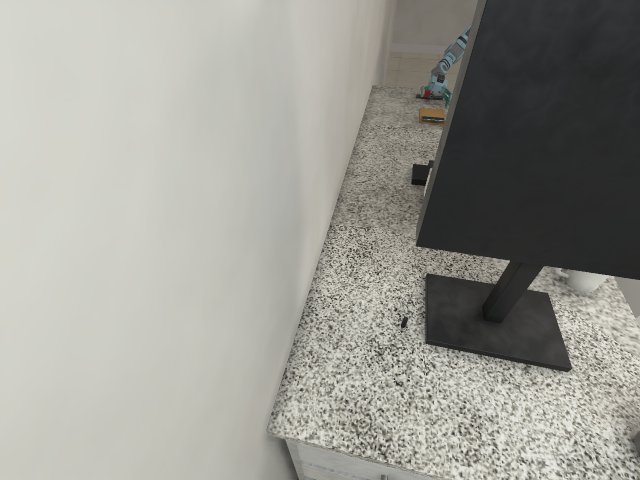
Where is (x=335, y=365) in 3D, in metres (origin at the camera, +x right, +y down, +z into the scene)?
(0.034, 0.278, 0.710)

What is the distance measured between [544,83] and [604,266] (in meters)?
0.368

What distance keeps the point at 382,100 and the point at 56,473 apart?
1.839 m

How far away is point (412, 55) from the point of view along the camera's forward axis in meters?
5.101

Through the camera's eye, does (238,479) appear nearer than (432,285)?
Yes

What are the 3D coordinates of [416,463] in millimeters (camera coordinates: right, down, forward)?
(175, 405, 581)

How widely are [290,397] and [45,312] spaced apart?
590 millimetres

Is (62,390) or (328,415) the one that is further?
(328,415)

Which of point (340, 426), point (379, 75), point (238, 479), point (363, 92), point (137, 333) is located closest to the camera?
point (137, 333)

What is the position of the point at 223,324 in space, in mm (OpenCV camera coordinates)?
(-108, 94, 357)

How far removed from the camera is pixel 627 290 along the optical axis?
1.477 metres

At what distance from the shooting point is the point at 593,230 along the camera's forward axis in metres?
0.518

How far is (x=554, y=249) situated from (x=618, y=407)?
0.379 metres

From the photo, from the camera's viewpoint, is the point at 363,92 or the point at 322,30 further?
the point at 363,92

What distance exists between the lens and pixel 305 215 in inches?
26.57

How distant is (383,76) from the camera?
116.29 inches

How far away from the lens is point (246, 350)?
1.456ft

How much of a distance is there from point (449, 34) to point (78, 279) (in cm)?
660.1

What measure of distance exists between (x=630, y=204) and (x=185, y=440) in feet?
2.167

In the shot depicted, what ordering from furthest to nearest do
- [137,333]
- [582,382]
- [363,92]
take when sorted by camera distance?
1. [363,92]
2. [582,382]
3. [137,333]

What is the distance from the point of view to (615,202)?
47.7 cm

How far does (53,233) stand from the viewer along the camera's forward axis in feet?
0.502

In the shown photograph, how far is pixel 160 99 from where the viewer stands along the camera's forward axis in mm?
209
